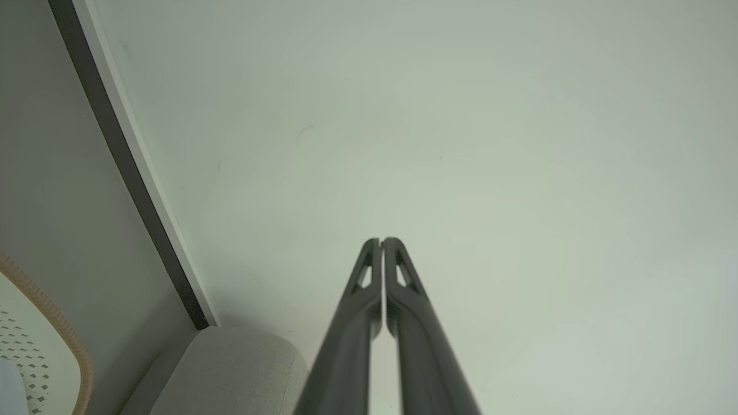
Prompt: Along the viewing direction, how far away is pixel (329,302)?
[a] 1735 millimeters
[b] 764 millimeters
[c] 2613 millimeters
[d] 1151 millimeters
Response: b

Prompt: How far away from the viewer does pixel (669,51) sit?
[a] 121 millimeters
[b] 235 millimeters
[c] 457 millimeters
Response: c

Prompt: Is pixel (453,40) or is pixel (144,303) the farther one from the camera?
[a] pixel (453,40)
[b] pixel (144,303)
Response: b

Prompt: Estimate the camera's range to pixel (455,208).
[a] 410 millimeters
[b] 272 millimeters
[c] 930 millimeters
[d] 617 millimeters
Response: d

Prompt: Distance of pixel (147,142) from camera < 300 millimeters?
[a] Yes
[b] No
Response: b

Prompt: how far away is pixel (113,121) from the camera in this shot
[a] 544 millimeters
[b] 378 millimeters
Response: a

